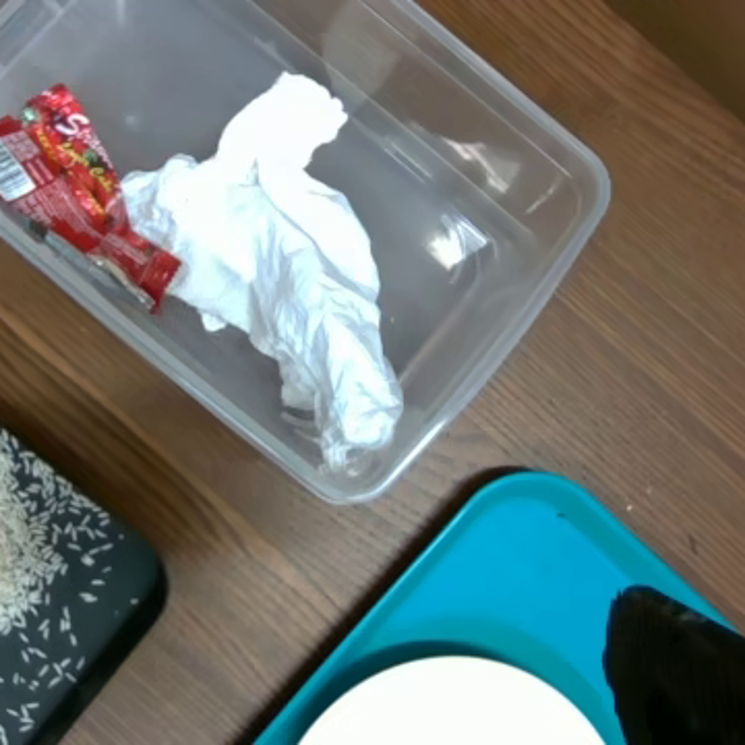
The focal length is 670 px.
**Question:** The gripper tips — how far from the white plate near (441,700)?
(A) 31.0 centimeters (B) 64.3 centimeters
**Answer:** (A) 31.0 centimeters

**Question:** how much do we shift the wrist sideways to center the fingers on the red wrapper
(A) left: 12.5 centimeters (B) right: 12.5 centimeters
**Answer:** (A) left: 12.5 centimeters

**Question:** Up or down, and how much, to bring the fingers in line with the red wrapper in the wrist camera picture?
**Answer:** Up: 1.3 centimeters

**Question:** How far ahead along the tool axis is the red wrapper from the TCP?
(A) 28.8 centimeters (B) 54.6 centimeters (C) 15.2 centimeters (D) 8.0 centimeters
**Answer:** (A) 28.8 centimeters

